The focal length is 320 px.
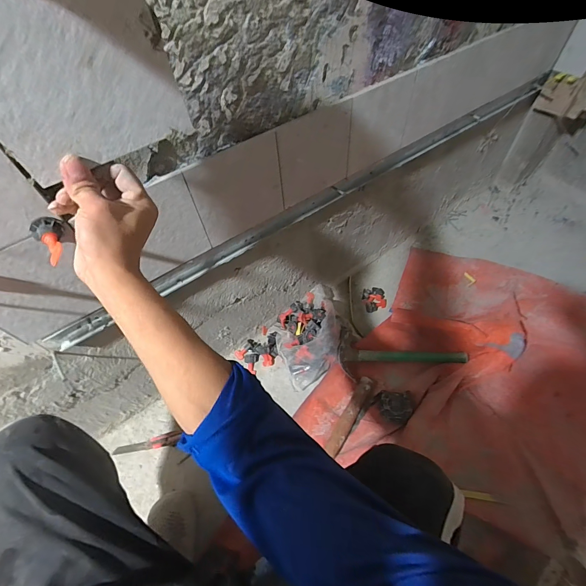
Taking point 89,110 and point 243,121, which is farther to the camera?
point 243,121

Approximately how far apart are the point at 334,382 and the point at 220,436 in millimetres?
522

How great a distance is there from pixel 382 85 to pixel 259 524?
0.626 metres

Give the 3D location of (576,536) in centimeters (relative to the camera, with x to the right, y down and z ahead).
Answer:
(50.7, 43.5, 56.8)

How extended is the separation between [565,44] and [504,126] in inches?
7.41

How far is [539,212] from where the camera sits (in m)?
1.007

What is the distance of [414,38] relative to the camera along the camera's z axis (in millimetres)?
527

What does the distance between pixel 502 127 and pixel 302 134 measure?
0.720m

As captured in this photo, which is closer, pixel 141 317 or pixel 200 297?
pixel 141 317

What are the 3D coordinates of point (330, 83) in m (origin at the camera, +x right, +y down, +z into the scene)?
(0.058, -0.325, 0.493)

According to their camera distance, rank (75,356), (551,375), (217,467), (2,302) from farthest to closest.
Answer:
(551,375)
(75,356)
(2,302)
(217,467)

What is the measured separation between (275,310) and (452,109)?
1.987 feet

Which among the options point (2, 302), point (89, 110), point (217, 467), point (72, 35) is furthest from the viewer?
point (2, 302)

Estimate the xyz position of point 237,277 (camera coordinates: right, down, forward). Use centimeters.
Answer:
(-11.3, -3.3, 65.4)

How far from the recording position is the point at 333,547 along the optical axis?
234 millimetres

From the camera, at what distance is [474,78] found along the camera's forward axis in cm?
64.6

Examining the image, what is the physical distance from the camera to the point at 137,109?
0.929ft

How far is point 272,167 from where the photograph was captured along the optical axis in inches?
19.77

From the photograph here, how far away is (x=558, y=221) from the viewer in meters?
0.972

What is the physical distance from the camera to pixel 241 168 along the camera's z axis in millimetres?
472

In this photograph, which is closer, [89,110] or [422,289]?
[89,110]

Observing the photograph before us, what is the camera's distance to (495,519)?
25.46 inches

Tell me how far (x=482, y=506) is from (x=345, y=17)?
0.907m
